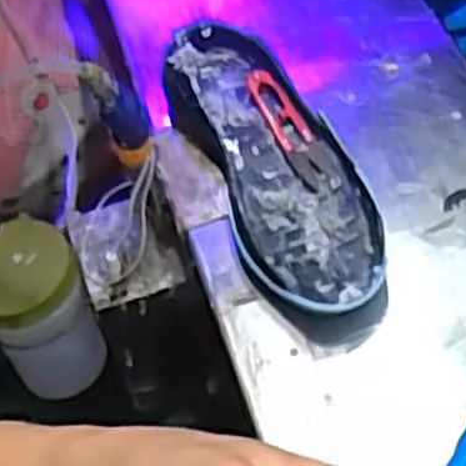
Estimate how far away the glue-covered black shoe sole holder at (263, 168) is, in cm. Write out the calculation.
Opposite edges: (201, 23), (353, 309)
True span ≈ 21.0 cm
Apparent span = √((353 − 201)² + (309 − 23)²) = 324 px
Focal length ≈ 860 px
Distance from the camera = focal length × true span ÷ apparent span = 860 × 21.0 ÷ 324 = 55.7 cm
